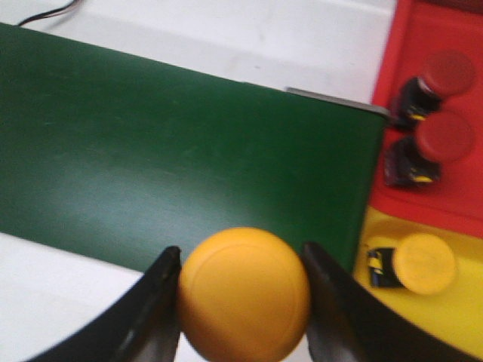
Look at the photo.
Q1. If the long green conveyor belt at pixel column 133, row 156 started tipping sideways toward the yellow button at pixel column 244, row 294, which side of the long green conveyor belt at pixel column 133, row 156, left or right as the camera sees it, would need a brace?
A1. right

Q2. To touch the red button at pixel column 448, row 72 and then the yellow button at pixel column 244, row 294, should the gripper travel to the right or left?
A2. left

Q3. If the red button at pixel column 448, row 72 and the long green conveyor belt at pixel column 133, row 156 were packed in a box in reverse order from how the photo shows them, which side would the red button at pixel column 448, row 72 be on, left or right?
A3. left

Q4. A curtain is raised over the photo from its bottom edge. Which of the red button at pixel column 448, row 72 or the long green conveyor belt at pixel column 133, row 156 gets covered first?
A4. the long green conveyor belt

